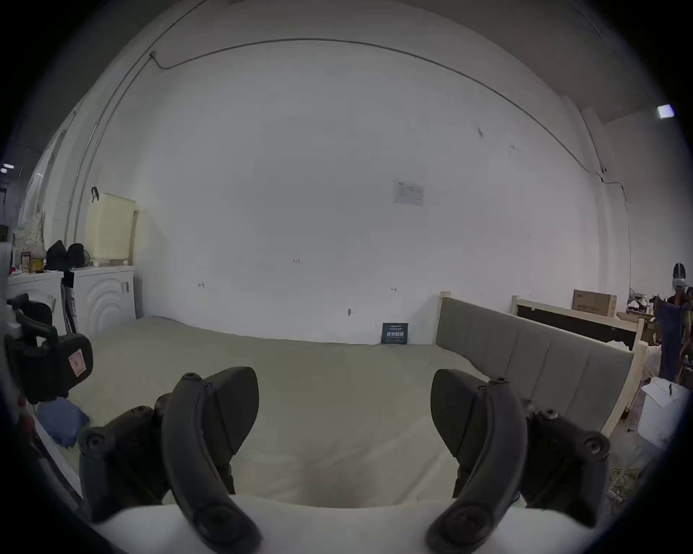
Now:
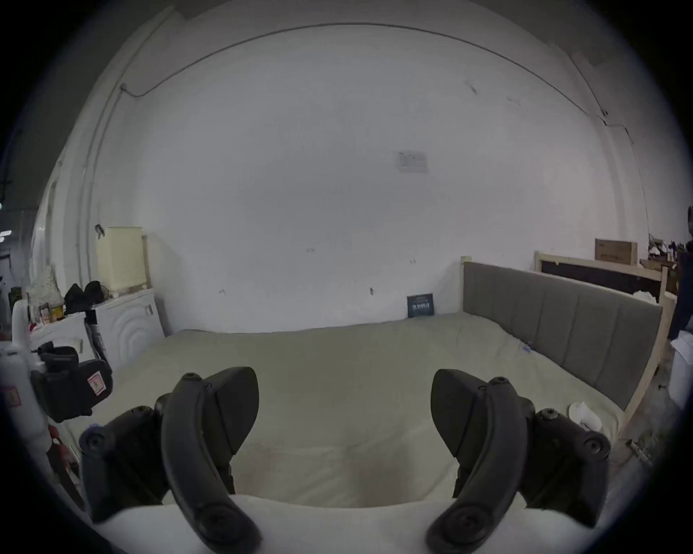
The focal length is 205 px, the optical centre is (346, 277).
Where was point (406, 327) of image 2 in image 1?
[379, 352]
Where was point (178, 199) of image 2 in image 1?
[177, 183]
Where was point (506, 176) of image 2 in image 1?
[497, 221]
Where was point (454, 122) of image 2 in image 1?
[457, 163]
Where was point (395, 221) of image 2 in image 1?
[383, 248]
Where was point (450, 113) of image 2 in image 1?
[455, 154]
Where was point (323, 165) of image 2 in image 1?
[325, 181]
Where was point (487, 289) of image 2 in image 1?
[462, 325]
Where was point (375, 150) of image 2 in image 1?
[377, 177]
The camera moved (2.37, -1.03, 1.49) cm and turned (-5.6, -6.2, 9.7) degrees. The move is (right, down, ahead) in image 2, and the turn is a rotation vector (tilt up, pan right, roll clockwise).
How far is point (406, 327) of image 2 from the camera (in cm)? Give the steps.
In image 1: (379, 352)
Lens distortion: small
Corrected for the turn = (379, 352) rotated by (5.6, 6.2, -9.7) degrees = (411, 323)
Disparity in x = 411 - 406 = 5 px, too small to triangulate
Depth by eye ≈ 105.9 cm
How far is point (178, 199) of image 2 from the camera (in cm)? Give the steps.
In image 1: (177, 183)
Lens distortion: too large to triangulate
Depth by eye ≈ 110.2 cm
